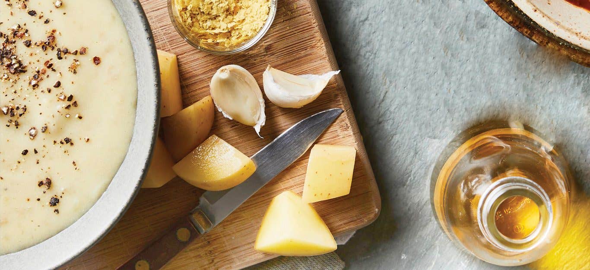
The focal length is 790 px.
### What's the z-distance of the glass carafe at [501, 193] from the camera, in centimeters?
~37.4 cm.

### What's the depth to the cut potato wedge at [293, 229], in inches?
~14.2 in.

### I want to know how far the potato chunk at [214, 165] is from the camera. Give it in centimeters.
~36.2 cm.

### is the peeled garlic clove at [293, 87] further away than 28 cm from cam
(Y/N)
Y.

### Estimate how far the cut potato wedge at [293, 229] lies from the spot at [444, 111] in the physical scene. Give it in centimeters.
~10.3 cm.

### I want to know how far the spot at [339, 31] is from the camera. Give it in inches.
~15.7 in.

